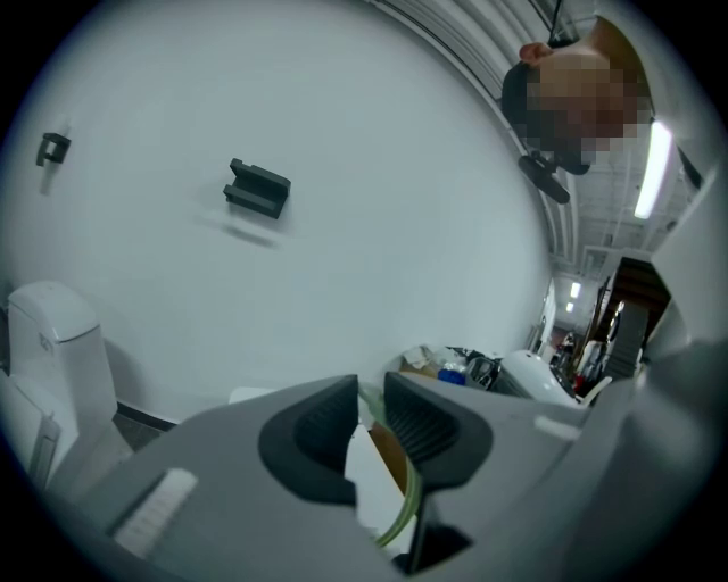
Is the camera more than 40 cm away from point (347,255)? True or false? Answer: True.
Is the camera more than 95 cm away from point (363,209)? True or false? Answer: False.
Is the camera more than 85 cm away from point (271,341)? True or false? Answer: False.
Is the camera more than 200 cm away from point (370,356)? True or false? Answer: False.
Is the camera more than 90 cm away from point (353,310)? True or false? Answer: False.
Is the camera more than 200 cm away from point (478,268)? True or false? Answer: False.
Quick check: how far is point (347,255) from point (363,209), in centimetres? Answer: 18.0 cm.
